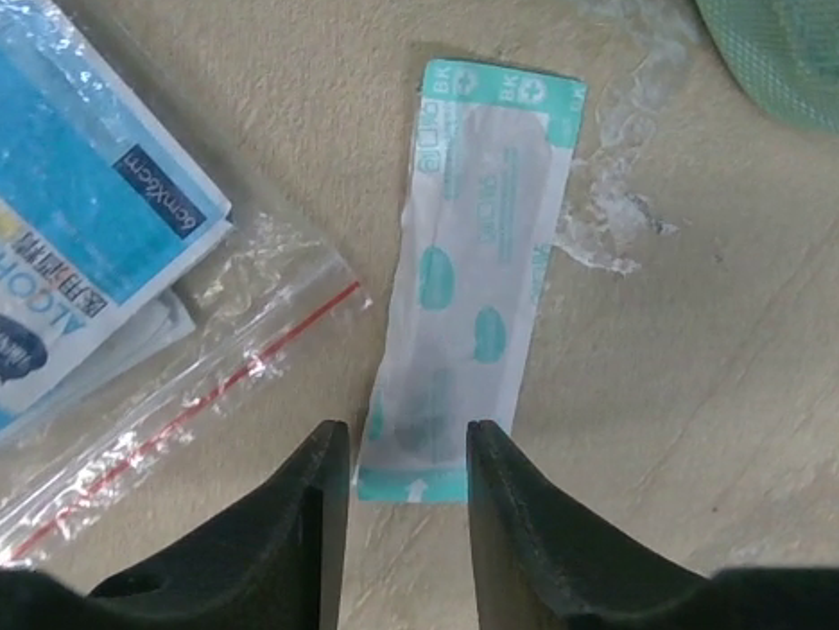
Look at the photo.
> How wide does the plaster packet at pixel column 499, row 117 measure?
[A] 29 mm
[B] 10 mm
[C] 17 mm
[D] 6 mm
[A]
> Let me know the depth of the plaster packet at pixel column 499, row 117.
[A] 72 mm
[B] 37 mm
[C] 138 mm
[C]
